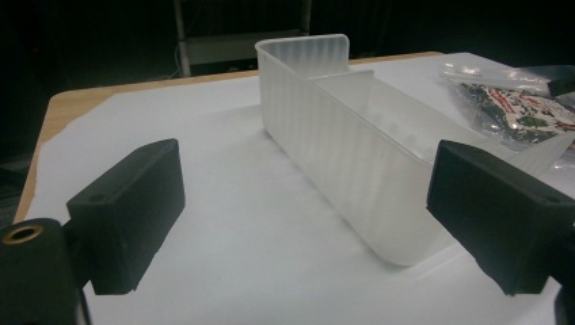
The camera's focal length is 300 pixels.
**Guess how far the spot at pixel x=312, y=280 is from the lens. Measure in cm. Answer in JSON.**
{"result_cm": 19.0}

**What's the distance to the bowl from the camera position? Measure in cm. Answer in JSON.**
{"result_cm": null}

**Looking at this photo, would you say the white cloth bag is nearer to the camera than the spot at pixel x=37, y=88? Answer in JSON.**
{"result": null}

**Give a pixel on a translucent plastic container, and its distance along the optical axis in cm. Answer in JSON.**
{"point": [339, 136], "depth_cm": 20.0}

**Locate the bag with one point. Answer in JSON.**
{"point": [516, 110]}

